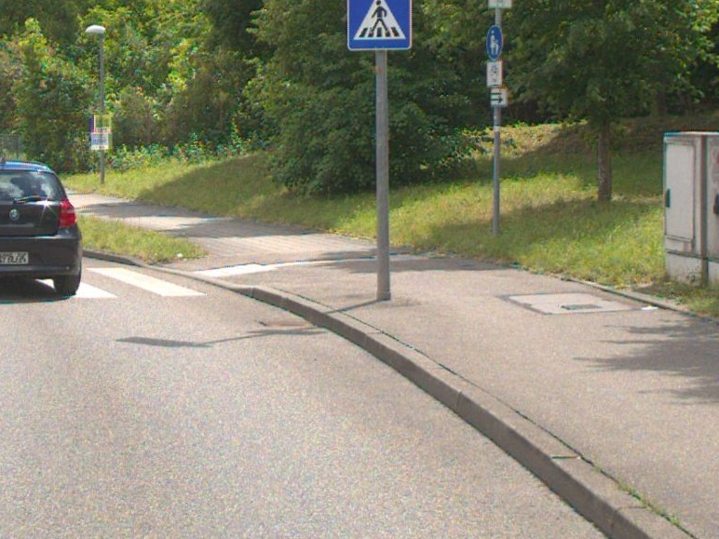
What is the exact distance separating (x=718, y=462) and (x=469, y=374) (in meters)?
2.92

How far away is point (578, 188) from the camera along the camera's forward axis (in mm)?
23948

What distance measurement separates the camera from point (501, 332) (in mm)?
11976

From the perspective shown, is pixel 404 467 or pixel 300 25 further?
pixel 300 25

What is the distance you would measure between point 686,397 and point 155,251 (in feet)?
41.0

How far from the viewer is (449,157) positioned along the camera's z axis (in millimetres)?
27192

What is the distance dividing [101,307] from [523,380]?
6325mm

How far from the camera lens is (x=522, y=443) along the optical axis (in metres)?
8.05

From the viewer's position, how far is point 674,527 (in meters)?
6.07

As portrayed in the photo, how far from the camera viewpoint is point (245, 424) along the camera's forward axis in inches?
344

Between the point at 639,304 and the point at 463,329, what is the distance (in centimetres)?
205

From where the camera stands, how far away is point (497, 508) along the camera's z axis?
22.7 ft

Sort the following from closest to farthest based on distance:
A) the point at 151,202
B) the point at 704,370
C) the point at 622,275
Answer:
the point at 704,370
the point at 622,275
the point at 151,202

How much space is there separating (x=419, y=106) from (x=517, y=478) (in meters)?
19.5

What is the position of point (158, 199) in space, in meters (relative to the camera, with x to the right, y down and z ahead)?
(-4.41, -1.45, 32.90)

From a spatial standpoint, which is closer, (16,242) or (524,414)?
(524,414)

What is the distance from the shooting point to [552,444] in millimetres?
7735

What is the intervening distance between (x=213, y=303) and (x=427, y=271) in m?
2.87

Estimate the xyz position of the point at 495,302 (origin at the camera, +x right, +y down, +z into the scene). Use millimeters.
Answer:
(1227, 277, 13990)

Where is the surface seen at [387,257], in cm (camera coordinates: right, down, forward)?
(35, -16, 1949)

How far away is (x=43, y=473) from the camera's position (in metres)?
7.20

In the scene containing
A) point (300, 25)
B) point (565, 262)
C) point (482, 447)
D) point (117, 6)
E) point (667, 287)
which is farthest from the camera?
point (117, 6)

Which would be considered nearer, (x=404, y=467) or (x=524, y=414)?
(x=404, y=467)
